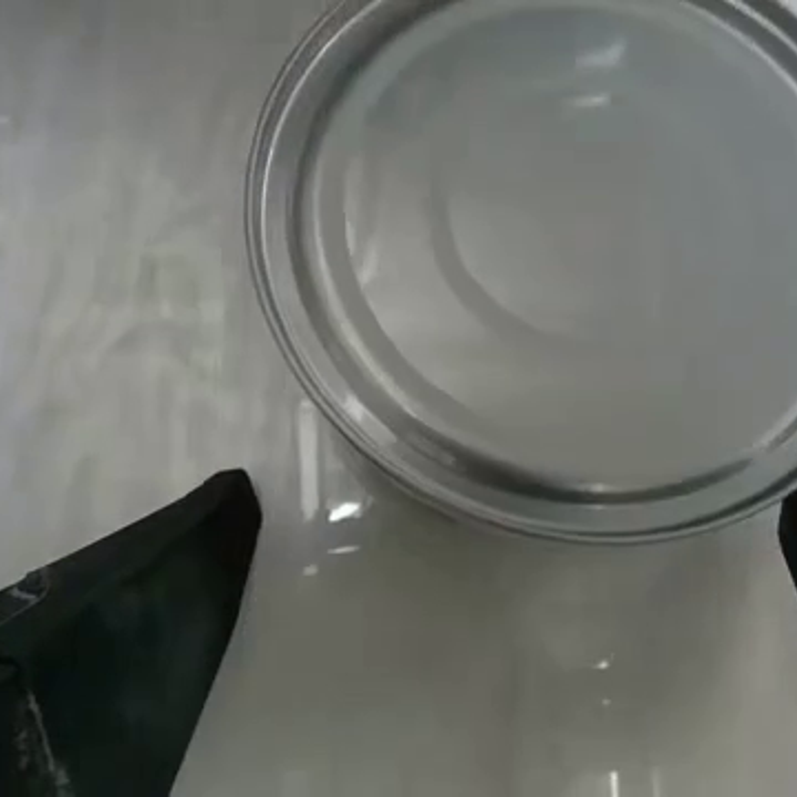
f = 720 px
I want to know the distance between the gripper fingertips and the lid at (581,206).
4.6 cm in a straight line.
